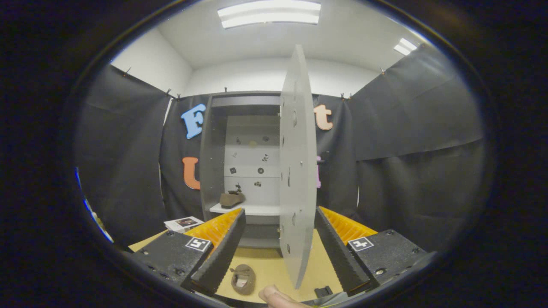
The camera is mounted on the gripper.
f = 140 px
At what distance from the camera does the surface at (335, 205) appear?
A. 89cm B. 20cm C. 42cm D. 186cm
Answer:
A.
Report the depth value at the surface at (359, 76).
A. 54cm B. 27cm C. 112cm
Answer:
C.
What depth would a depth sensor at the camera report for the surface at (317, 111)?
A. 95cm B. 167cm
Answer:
A.
